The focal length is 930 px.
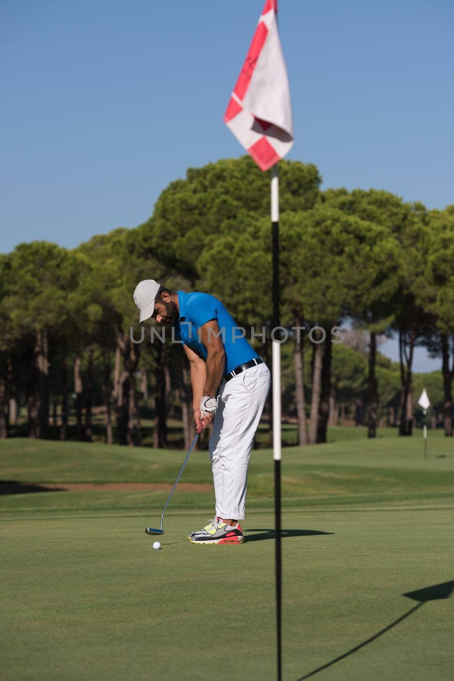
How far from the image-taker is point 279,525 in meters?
4.08

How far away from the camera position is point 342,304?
145 ft

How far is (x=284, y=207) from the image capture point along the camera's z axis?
4823 centimetres

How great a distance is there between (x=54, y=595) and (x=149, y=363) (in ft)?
228

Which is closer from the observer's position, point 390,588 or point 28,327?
point 390,588

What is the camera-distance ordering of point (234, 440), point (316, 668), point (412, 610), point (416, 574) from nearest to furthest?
point (316, 668) < point (412, 610) < point (416, 574) < point (234, 440)

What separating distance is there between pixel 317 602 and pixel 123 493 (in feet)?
69.9

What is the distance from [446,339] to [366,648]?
163 ft

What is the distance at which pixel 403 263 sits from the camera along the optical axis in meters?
47.5

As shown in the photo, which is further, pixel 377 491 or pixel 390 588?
pixel 377 491

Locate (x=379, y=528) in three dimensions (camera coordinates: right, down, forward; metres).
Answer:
(1.70, 2.09, 10.30)

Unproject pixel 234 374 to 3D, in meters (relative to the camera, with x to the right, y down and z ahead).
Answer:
(0.06, 0.29, 7.76)

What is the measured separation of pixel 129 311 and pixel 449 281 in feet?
57.9

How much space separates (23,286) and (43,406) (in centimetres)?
925

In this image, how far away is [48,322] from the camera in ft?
173

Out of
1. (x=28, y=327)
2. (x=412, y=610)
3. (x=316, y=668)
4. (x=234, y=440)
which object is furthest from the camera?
(x=28, y=327)

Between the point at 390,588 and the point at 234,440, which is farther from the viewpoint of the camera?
the point at 234,440

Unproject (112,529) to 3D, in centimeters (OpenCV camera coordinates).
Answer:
(-125, 205, 1009)

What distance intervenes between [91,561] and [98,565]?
25cm

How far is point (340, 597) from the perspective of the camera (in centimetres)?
519

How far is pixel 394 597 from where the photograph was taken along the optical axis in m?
5.20

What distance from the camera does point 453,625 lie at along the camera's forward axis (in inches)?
177

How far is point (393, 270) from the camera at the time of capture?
45.1 meters
